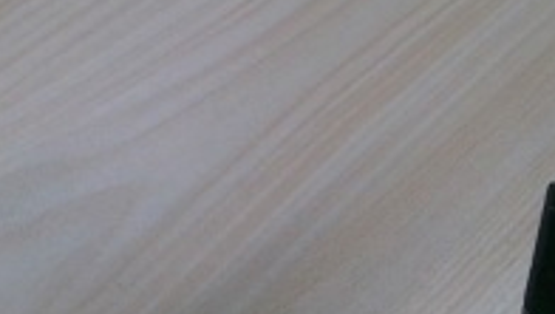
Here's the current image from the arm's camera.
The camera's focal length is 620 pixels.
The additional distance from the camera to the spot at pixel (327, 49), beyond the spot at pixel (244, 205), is 0.04 m.
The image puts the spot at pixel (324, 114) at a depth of 0.22 m.
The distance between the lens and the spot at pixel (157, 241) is 0.18 m.
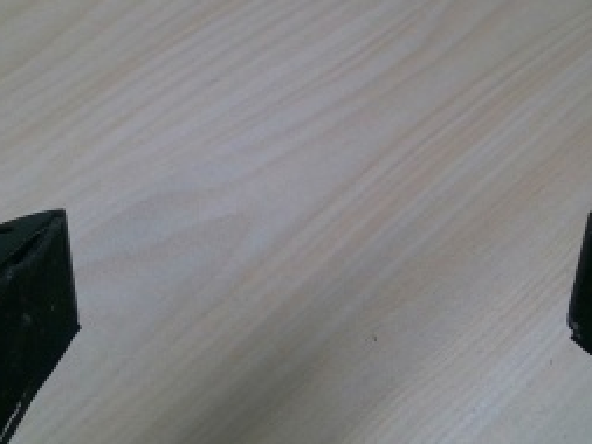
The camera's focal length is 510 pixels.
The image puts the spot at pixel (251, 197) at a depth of 0.19 m.
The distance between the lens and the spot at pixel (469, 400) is 0.17 m.
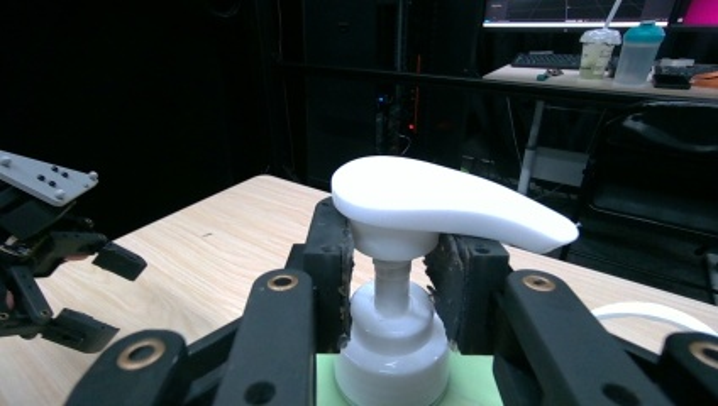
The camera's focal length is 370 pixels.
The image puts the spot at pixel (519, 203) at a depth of 0.08 m.
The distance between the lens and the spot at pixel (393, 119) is 2.03 m.
